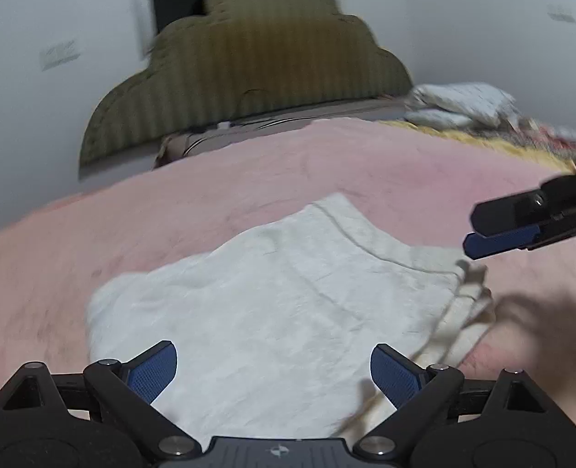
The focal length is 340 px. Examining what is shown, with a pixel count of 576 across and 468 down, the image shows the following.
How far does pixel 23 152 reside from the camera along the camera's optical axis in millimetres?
1107

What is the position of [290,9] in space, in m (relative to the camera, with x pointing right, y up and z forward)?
(0.021, 1.171, 1.507)

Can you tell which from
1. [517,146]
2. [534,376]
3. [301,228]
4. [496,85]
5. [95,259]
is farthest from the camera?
[496,85]

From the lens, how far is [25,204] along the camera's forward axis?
117.6 cm

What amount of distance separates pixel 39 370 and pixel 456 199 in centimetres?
48.5

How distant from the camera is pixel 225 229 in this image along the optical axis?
0.418 meters

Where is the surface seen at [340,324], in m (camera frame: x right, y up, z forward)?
(0.033, -0.056, 0.208)

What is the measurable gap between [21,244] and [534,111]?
2247mm

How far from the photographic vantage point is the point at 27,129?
3.573 feet

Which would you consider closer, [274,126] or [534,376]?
[534,376]

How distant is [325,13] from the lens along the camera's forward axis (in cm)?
161.5

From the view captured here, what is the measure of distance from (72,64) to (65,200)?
0.919 meters

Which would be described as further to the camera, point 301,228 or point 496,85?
point 496,85

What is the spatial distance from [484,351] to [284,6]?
179.9 centimetres

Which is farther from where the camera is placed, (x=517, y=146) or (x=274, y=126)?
(x=274, y=126)

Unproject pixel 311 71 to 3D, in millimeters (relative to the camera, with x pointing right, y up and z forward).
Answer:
(129, 867, 1684)

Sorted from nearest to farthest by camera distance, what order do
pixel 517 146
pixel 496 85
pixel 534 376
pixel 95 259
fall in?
pixel 534 376
pixel 95 259
pixel 517 146
pixel 496 85

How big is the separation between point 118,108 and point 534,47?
84.84 inches

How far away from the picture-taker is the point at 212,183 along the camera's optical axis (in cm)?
59.0

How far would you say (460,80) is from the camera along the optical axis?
1.841m

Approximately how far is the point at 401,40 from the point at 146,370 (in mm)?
2456

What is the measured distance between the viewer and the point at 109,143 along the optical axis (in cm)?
128.5

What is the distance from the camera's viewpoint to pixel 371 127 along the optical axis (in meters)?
0.869
